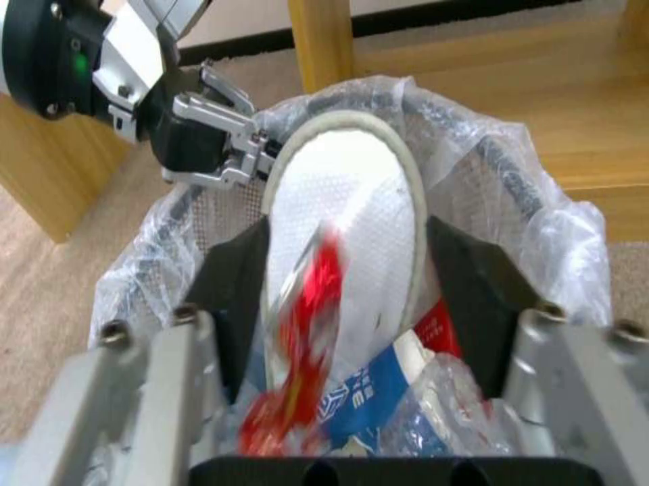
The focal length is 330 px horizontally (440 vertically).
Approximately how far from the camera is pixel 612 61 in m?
0.604

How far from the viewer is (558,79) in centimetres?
60.8

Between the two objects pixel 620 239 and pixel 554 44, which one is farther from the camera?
pixel 554 44

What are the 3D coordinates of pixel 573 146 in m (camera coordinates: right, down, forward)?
(0.397, -0.119, 0.522)

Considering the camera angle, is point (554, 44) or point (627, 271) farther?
point (554, 44)

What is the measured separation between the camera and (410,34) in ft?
3.397

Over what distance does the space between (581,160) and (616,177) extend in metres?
0.047

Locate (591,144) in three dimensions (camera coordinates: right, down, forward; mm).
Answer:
(421, -119, 516)

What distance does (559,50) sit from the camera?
25.66 inches

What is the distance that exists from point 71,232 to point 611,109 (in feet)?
3.813

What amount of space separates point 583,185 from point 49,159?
105.5 centimetres

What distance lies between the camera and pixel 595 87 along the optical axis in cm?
57.8

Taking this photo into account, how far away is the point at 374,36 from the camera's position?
3.524 ft

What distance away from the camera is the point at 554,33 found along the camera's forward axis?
26.90 inches

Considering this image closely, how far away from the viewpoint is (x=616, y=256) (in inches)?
20.14

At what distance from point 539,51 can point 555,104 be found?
0.144m

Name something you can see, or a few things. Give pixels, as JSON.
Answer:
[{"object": "red wrapper", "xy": [304, 325]}]
